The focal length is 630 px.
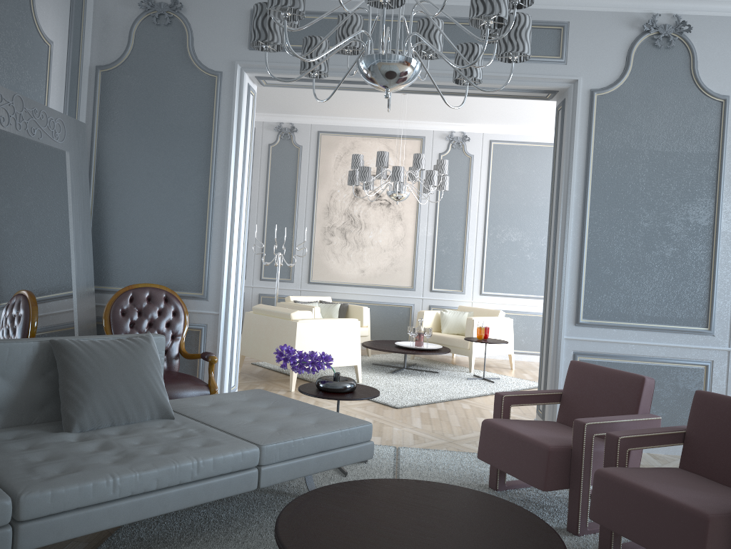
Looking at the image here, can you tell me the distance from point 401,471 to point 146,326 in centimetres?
171

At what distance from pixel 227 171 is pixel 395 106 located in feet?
10.8

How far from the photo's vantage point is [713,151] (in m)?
3.82

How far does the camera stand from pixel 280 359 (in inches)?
122

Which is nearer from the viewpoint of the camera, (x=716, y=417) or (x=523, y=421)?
(x=716, y=417)

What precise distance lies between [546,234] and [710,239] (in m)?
3.65

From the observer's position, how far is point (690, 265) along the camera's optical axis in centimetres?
383

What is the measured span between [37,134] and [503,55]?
254cm

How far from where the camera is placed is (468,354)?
251 inches

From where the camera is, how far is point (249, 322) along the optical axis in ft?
18.0

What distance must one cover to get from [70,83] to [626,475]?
363cm

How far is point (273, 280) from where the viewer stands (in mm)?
7650

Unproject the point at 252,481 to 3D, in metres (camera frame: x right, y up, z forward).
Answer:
(-0.40, -0.76, 2.22)

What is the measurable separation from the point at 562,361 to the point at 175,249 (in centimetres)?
250

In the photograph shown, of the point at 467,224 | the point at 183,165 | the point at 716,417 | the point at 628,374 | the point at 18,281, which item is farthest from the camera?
the point at 467,224

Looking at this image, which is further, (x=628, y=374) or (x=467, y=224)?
(x=467, y=224)

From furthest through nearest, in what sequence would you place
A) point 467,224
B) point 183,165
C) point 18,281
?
point 467,224
point 183,165
point 18,281

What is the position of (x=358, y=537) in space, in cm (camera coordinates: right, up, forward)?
(-2, -80, 185)

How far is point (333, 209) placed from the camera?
25.0ft

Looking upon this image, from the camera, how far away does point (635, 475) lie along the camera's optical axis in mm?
2199

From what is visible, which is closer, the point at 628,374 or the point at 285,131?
the point at 628,374

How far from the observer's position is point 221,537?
2298mm

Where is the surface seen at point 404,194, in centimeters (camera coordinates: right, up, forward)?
(38, 66, 612)
